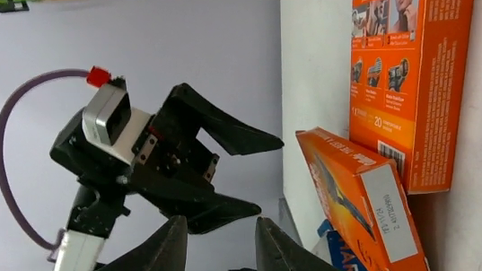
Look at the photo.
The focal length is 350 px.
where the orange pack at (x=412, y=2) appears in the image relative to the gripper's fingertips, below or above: above
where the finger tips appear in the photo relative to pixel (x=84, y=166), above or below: below
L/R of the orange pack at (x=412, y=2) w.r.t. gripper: right
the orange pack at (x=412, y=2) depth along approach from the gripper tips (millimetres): 99
